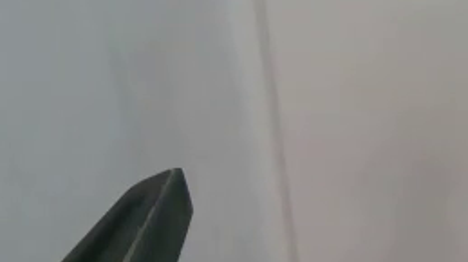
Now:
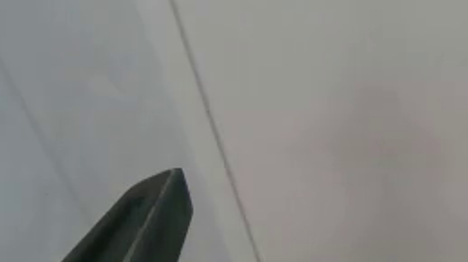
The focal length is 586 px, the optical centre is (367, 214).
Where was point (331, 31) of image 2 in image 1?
[406, 147]
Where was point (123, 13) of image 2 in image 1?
[233, 110]
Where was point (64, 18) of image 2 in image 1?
[190, 120]
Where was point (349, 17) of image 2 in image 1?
[424, 138]
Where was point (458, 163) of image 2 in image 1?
out of view
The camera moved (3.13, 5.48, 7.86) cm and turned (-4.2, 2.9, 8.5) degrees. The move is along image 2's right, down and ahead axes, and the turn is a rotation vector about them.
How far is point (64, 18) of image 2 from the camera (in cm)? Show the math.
In image 1: (190, 120)
Lens distortion: too large to triangulate
Estimated depth ≈ 46.4 cm
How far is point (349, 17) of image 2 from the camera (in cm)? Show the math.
In image 1: (424, 138)
Lens distortion: small
Without the rotation = (424, 138) rotated by (4.2, -2.9, -8.5) degrees = (380, 89)
Shift in y = 89 − 17 = 72 px
Pixels from centre = 89 − 214 = -125 px
Depth = (focal length × move down − pixels from centre × move ahead) / shift = (586 × 5.48 − (-125) × 7.86) / 72 = (3211.28 − (-982.5)) / 72 = 4193.78 / 72 = 58.2 cm
